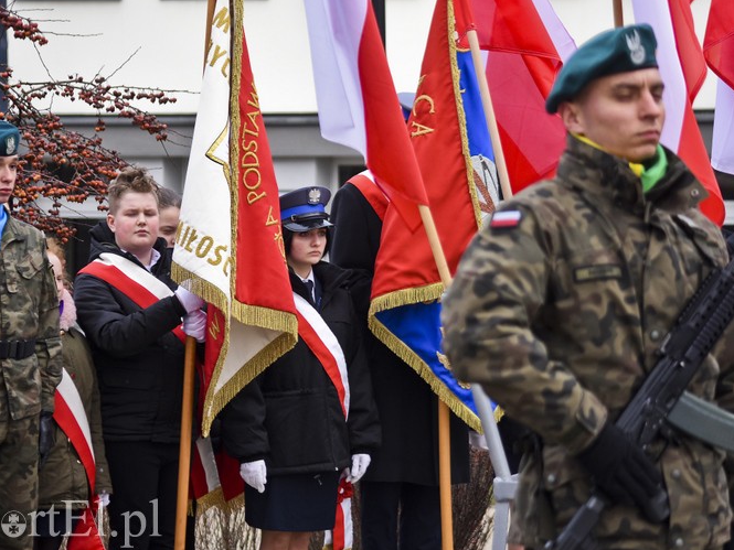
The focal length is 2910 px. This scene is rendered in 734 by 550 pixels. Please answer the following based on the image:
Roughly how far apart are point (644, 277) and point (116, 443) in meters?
5.59

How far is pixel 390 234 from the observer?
11.9 metres

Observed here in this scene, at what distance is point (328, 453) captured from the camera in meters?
11.4

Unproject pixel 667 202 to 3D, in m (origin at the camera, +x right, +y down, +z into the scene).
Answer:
(0.67, -0.16, 6.50)

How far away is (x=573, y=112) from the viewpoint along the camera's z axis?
654 centimetres

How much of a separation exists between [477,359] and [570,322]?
14.1 inches

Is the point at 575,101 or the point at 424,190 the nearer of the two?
the point at 575,101

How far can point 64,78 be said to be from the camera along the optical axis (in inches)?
1242

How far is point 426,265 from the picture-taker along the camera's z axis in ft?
38.7

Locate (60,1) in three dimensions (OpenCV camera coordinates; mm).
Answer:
(-3274, -2921, 31052)

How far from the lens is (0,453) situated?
1091 centimetres

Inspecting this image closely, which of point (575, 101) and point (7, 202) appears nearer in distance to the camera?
point (575, 101)

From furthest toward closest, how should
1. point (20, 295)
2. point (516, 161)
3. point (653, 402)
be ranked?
1. point (516, 161)
2. point (20, 295)
3. point (653, 402)

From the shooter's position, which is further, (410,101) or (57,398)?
(410,101)

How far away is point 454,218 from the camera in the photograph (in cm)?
1210

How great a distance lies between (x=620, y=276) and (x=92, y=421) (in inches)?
221

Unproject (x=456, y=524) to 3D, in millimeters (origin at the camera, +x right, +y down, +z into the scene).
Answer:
(419, 1169, 13623)

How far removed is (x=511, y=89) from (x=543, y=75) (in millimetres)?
242

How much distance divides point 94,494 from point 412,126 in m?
2.22

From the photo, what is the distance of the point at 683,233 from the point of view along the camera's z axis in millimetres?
6620

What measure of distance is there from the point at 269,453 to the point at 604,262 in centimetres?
523

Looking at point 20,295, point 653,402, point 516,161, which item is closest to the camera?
point 653,402

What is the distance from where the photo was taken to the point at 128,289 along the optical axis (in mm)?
11897
